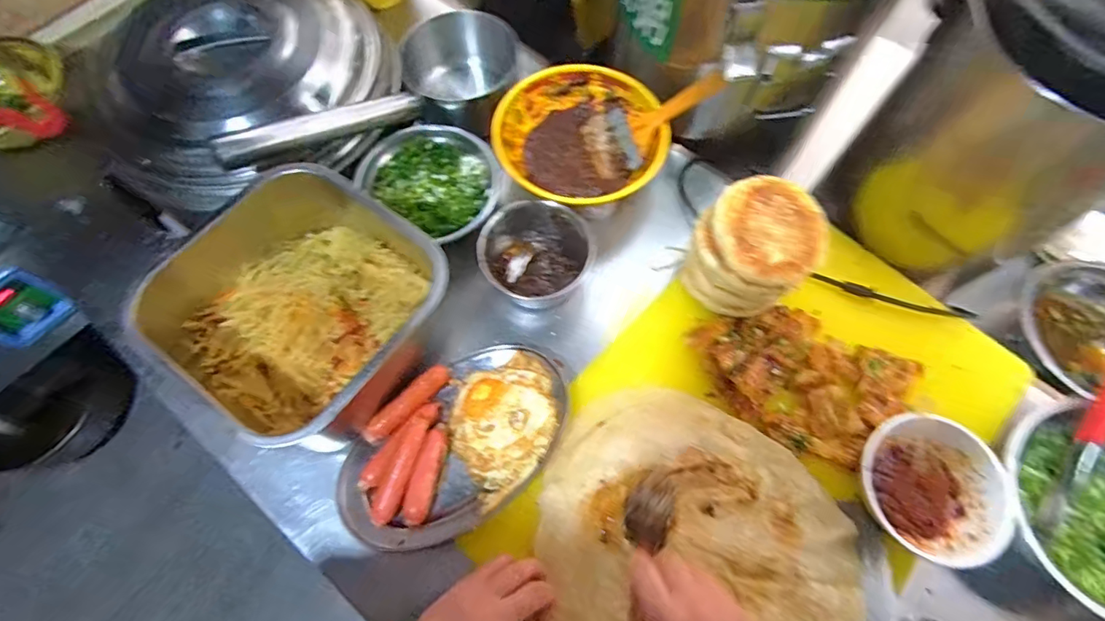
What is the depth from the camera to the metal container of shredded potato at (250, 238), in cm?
53.6
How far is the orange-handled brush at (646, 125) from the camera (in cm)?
62.7
